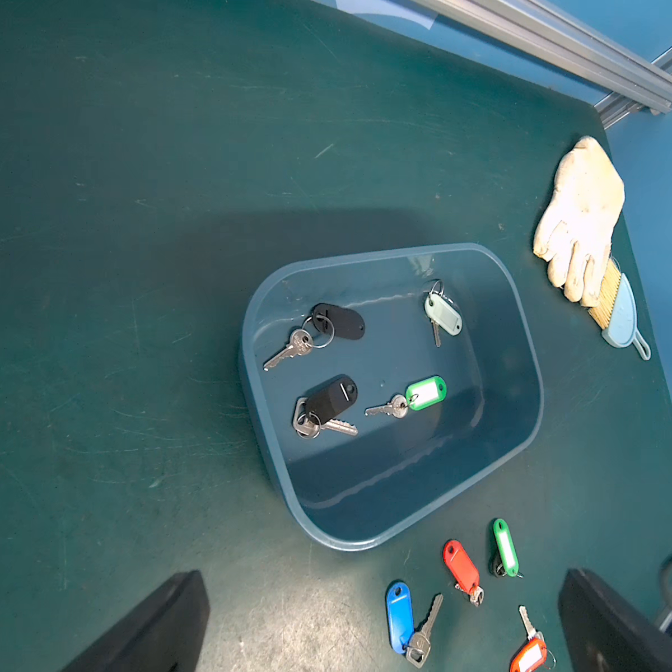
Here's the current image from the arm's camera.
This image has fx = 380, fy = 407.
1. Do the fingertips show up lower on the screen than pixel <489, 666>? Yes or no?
No.
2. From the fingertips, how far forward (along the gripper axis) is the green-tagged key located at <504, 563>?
Approx. 17cm.
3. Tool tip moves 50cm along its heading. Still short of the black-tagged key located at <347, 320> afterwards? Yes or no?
No
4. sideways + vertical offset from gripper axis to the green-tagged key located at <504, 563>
Go 11cm right and 24cm down.
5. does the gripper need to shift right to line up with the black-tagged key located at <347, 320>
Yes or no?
No
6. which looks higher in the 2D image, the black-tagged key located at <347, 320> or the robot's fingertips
In the 2D image, the black-tagged key located at <347, 320> appears higher than the robot's fingertips.
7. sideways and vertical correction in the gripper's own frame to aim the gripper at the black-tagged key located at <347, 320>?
It's 3cm left and 3cm down.
